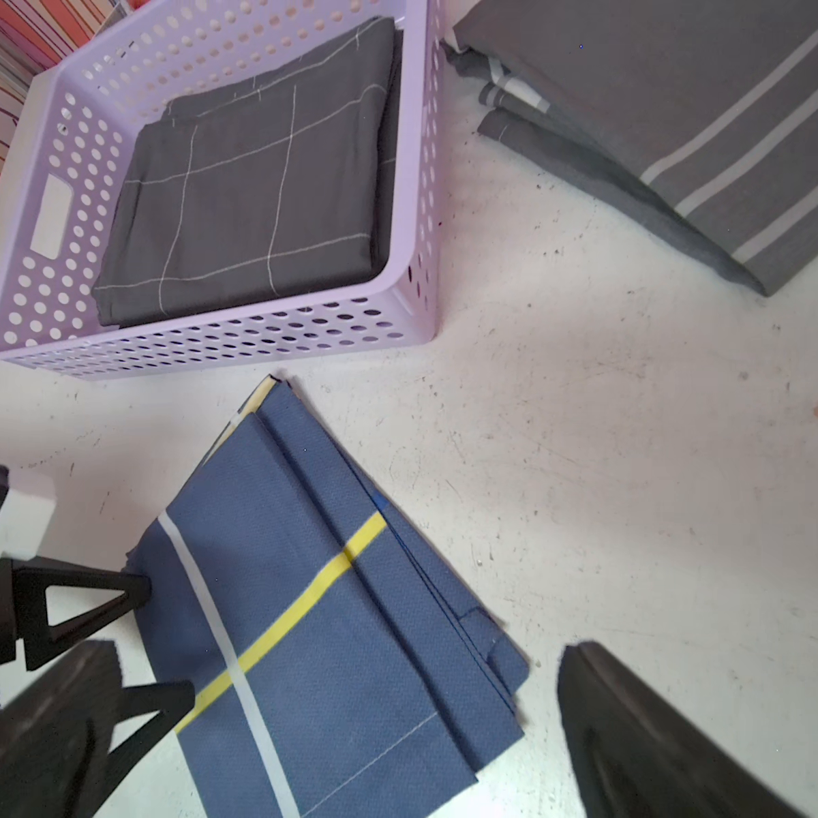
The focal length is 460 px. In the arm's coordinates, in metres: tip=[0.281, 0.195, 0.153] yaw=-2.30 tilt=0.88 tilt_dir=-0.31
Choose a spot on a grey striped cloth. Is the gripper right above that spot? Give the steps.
Grey striped cloth: at (771, 109)
Where the gripper would land: (486, 616)
Offset right in the image ≈ 0.143 m
Offset up in the image ≈ 0.197 m
Image right, in the arm's axes = (cos(yaw), sin(yaw)) = (cos(-2.30), sin(-2.30)) = (-0.666, -0.746)
Image up, in the arm's axes = (-sin(yaw), cos(yaw)) = (0.746, -0.666)
Move = offset right × image right + offset up × image up = 0.143 × (-0.666, -0.746) + 0.197 × (0.746, -0.666) = (0.052, -0.238) m
Goal = tip + move = (0.281, 0.195) + (0.052, -0.238) = (0.333, -0.043) m
Distance to move = √(0.052² + (-0.238)²) = 0.244 m
Lined up (within 0.02 m)? 0.244 ≥ 0.02, so no
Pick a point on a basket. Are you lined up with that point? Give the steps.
Basket: at (185, 46)
Where the gripper would land: (486, 616)
Offset right in the image ≈ -0.185 m
Offset up in the image ≈ 0.383 m
Image right, in the arm's axes = (cos(yaw), sin(yaw)) = (cos(-2.30), sin(-2.30)) = (-0.666, -0.746)
Image up, in the arm's axes = (-sin(yaw), cos(yaw)) = (0.746, -0.666)
Move = offset right × image right + offset up × image up = -0.185 × (-0.666, -0.746) + 0.383 × (0.746, -0.666) = (0.409, -0.117) m
Goal = tip + move = (0.281, 0.195) + (0.409, -0.117) = (0.690, 0.078) m
Distance to move = √(0.409² + (-0.117)²) = 0.425 m
Lined up (within 0.02 m)? 0.425 ≥ 0.02, so no
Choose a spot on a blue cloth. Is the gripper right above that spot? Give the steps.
Blue cloth: at (384, 686)
Where the gripper would land: (486, 616)
Offset right in the image ≈ -0.051 m
Offset up in the image ≈ -0.030 m
Image right, in the arm's axes = (cos(yaw), sin(yaw)) = (cos(-2.30), sin(-2.30)) = (-0.666, -0.746)
Image up, in the arm's axes = (-sin(yaw), cos(yaw)) = (0.746, -0.666)
Move = offset right × image right + offset up × image up = -0.051 × (-0.666, -0.746) + (-0.030) × (0.746, -0.666) = (0.012, 0.058) m
Goal = tip + move = (0.281, 0.195) + (0.012, 0.058) = (0.293, 0.253) m
Distance to move = √(0.012² + 0.058²) = 0.059 m
Lined up (within 0.02 m)? 0.059 ≥ 0.02, so no
